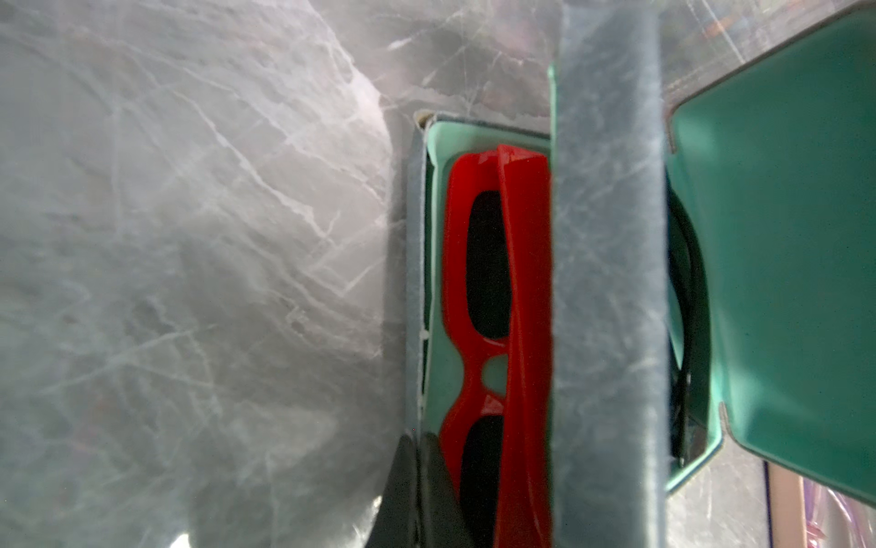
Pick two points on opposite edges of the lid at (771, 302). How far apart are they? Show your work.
Real size ≈ 15.9 cm
Opposite edges: (771, 54), (771, 460)
Apparent size = 460 − 54 = 406 px
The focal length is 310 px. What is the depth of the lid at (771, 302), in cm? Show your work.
Distance from the camera = focal length × real size / apparent size = 310 × 15.9 / 406 = 12.1 cm
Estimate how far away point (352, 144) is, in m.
0.107
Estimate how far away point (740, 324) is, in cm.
13.6
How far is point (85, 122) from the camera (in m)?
0.080
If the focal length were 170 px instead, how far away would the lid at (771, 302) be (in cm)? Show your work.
Distance from the camera = focal length × real size / apparent size = 170 × 15.9 / 406 = 6.7 cm
